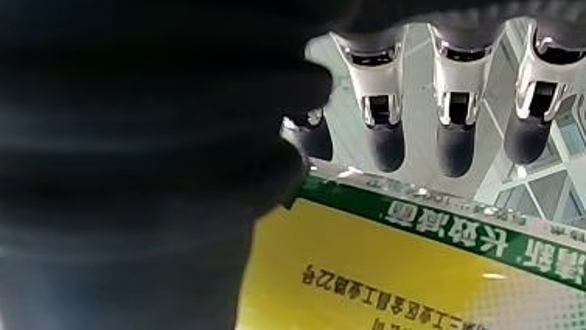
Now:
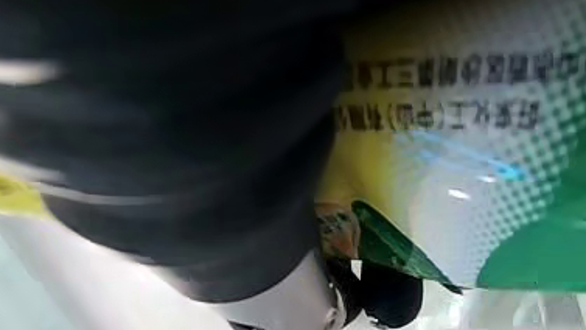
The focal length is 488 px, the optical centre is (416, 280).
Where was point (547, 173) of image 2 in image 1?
moved
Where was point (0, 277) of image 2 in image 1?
hidden
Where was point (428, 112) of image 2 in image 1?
moved
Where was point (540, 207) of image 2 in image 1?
moved
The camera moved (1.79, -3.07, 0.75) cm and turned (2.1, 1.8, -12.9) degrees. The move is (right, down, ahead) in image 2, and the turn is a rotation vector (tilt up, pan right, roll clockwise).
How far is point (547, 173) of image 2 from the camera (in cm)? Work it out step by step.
Match in image 1: it moved, so can't triangulate
Depth by eye: about 9.2 cm
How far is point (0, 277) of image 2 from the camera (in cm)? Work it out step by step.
Match in image 1: hidden, so can't triangulate
Depth by eye: about 116.3 cm
